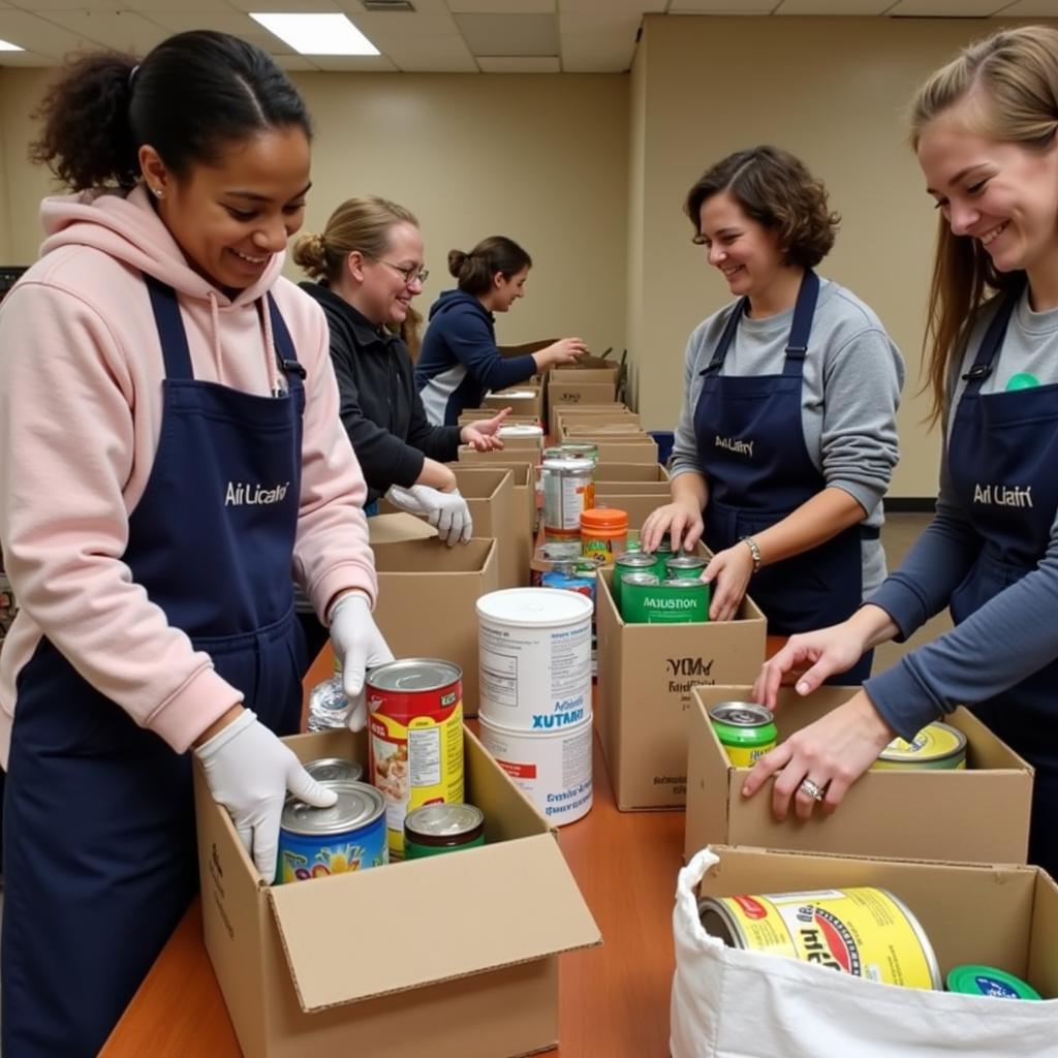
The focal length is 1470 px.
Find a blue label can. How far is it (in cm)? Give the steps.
Position in the image: (333, 835)
Edges: (277, 863), (384, 810)
Span in pixels = √((384 − 277)² + (863 − 810)²) = 119 px
True span ≈ 11.7 cm
Depth = focal length × true span ÷ span in pixels = 1470 × 11.7 ÷ 119 = 144.5 cm
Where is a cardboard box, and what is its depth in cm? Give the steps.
Position in the image: (872, 801)
Edges: (688, 776), (1027, 813)
Span in pixels = √((1027 − 688)² + (813 − 776)²) = 341 px
True span ≈ 36.1 cm
Depth = focal length × true span ÷ span in pixels = 1470 × 36.1 ÷ 341 = 155.6 cm
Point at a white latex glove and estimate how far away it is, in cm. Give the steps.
Position in the image: (256, 785)
Edges: (235, 719), (273, 878)
Span in pixels = √((273 − 235)² + (878 − 719)²) = 163 px
True span ≈ 17.1 cm
Depth = focal length × true span ÷ span in pixels = 1470 × 17.1 ÷ 163 = 154.2 cm
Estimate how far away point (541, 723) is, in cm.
175.1
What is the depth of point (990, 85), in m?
1.76
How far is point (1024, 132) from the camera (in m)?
1.75
